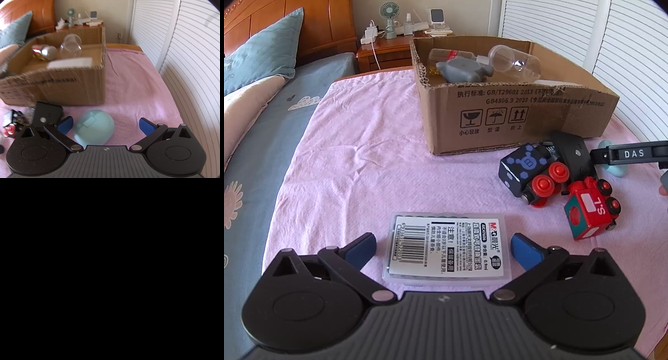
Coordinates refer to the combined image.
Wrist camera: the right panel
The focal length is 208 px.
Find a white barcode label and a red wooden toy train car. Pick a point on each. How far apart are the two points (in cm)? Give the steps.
White barcode label: pixel (446, 246), depth ≈ 14.6 cm
Red wooden toy train car: pixel (590, 212), depth ≈ 13.2 cm
Difference across the image ≈ 11.6 cm
Depth difference = 14.6 - 13.2 = 1.4 cm
Total distance = √(difference across the image² + depth difference²) = √(11.6² + 1.4²) = 11.7 cm
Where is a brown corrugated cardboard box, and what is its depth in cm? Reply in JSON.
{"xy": [501, 116], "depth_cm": 17.6}
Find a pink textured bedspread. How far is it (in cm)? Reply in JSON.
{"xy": [357, 155], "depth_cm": 20.5}
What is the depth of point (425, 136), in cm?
22.1
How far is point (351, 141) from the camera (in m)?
0.22
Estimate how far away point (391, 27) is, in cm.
76.4
